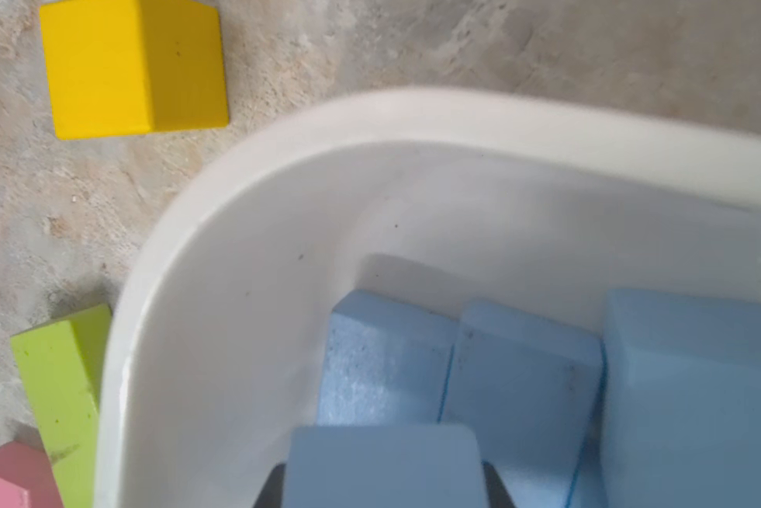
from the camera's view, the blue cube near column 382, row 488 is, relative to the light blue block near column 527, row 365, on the left.
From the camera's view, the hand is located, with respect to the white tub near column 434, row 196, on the left.
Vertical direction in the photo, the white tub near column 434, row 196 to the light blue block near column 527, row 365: down.
